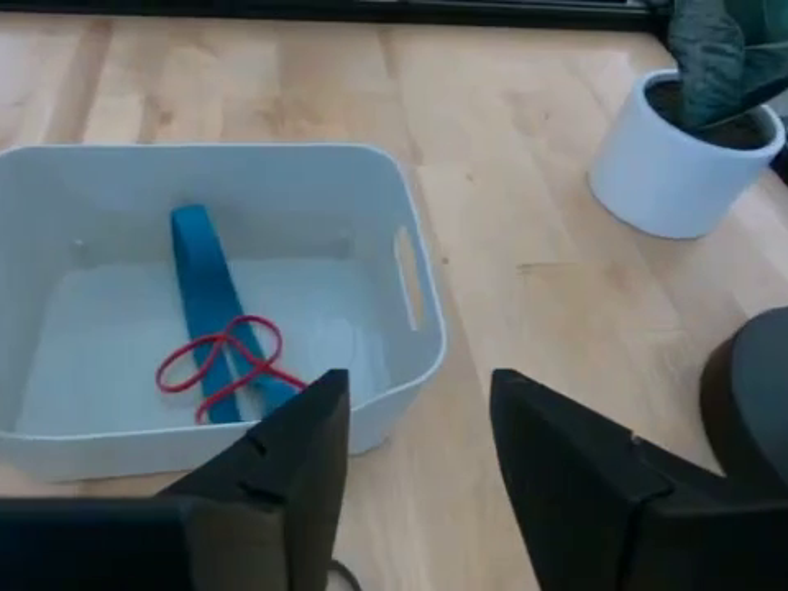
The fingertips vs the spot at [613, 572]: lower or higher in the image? Higher.
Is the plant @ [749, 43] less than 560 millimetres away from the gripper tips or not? Yes.
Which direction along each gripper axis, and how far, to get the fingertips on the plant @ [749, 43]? Right 189 millimetres, up 84 millimetres and forward 208 millimetres.
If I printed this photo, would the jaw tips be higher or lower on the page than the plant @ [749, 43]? Lower.
